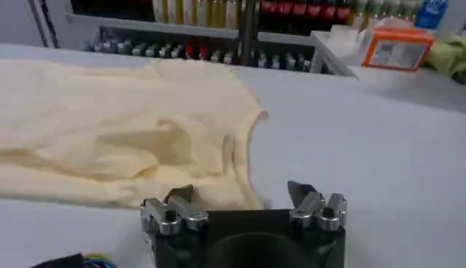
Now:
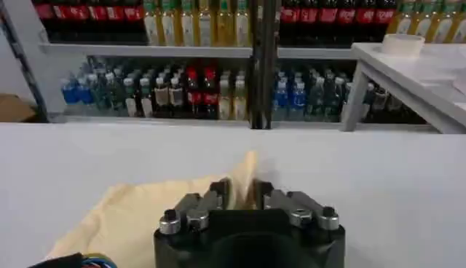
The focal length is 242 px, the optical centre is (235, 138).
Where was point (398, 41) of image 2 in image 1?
[339, 30]
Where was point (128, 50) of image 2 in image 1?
[136, 24]
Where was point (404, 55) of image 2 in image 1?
[343, 41]
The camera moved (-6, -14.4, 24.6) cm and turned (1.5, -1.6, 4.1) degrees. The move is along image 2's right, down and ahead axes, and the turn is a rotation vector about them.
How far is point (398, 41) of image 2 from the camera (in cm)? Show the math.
Match in image 1: (339, 30)
Lens distortion: small
Without the rotation = (339, 30) rotated by (-1.5, 1.6, -4.1) degrees = (338, 29)
Parallax in x = 338 - 398 = -60 px
Pixels from centre = 338 - 235 = 103 px
Depth = (focal length × move right - pixels from centre × move ahead) / parallax = (242 × (-6) - 103 × 24.6) / (-60) = (-1452 - 2533.8) / (-60) = -3985.8 / (-60) = 66.4 cm
